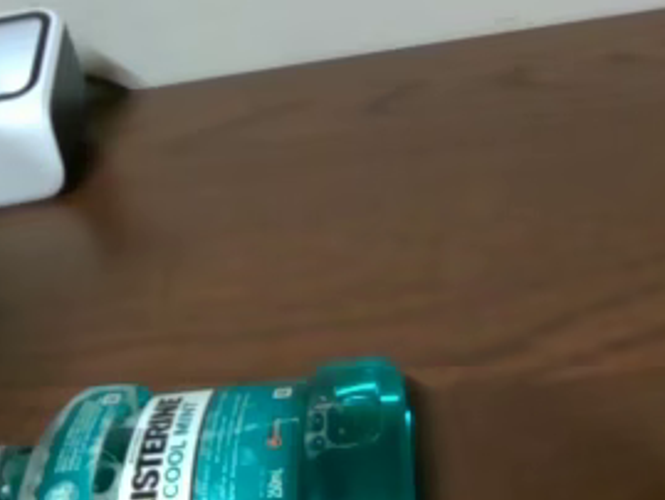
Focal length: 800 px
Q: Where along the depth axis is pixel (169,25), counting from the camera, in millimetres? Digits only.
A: 581
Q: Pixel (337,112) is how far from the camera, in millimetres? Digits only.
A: 527
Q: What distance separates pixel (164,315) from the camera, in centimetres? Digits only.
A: 39.1
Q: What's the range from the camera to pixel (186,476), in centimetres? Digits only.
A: 26.3
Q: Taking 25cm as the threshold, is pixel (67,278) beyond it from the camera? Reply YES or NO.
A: YES
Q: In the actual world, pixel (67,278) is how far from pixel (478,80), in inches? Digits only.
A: 11.3
